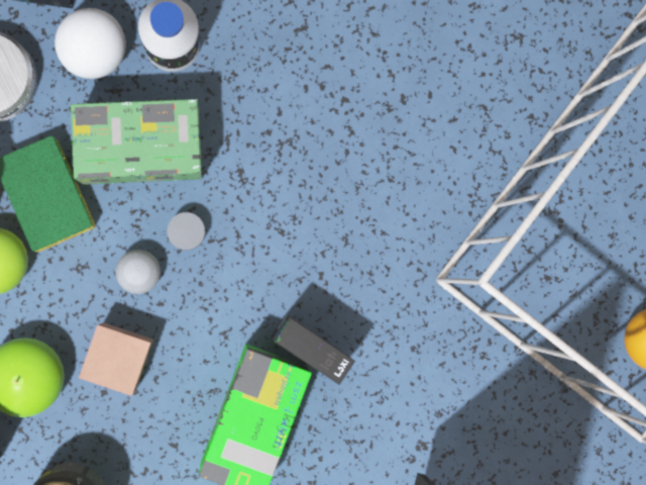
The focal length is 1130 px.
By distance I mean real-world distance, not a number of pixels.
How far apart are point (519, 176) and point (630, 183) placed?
0.119m

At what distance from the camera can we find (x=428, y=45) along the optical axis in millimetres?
1148

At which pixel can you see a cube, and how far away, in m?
(116, 359), 1.061 m

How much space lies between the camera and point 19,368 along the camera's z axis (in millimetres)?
1038

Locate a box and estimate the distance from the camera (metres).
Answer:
(136, 141), 1.042 metres

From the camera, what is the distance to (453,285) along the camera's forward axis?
114.5 cm

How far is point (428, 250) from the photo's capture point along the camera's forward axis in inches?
45.02

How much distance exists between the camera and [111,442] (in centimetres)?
111.1

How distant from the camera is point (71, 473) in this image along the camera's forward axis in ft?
3.440

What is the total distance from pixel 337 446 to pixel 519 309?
0.908 feet

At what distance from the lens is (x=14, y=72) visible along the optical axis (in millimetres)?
1076

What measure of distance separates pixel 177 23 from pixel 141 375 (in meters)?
0.346

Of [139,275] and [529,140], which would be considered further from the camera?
[529,140]

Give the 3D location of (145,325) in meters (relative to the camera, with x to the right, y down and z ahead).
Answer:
(-0.175, 0.082, 1.116)

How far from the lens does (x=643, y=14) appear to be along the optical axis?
3.811ft

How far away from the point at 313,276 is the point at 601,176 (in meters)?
0.313

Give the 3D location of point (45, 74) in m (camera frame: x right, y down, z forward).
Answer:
(-0.273, -0.166, 1.113)
